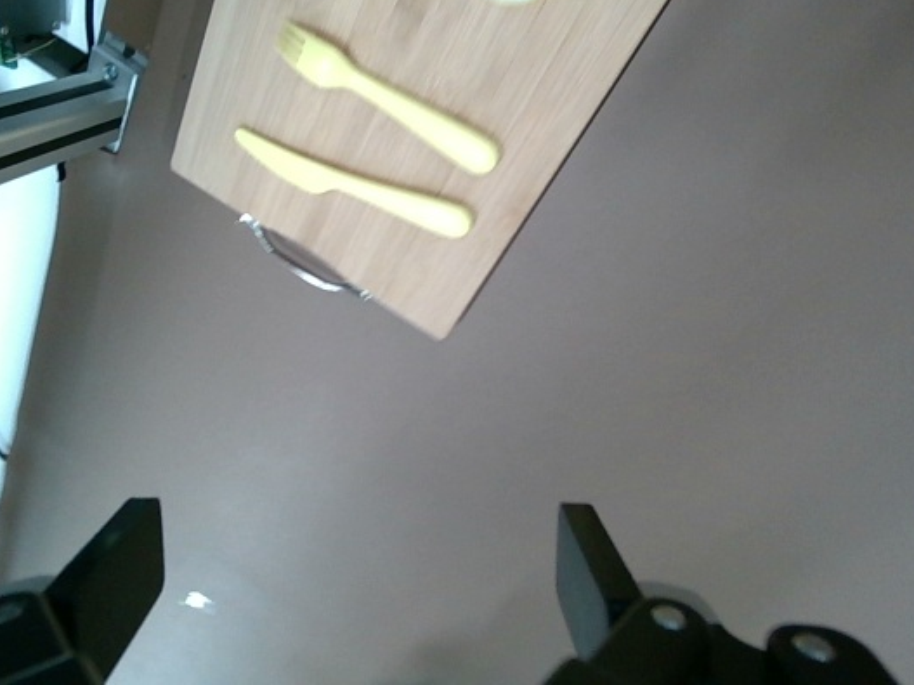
jaw tips to the wooden board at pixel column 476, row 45 forward along the approach axis (m): 0.244
required lateral move for the wooden board: right
EE vertical move in image to aim at the wooden board: up
